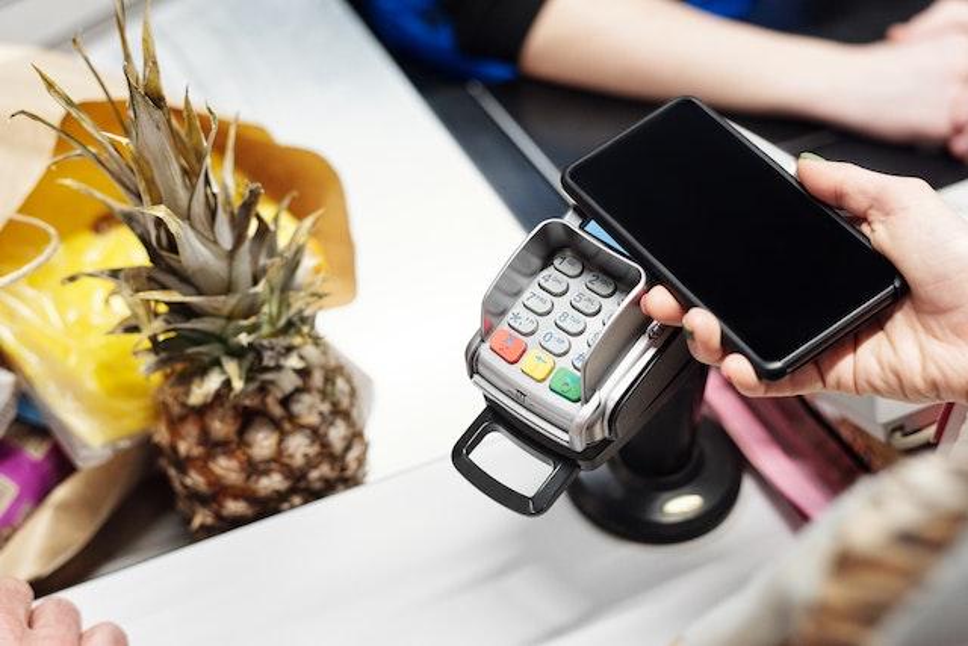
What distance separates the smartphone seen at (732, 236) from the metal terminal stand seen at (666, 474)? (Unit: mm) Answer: 158 mm
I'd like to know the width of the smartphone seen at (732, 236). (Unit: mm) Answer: 83 mm
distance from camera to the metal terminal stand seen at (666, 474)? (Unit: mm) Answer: 879 mm
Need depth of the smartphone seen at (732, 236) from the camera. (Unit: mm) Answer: 790 mm
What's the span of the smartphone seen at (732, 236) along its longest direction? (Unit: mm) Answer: 157 mm
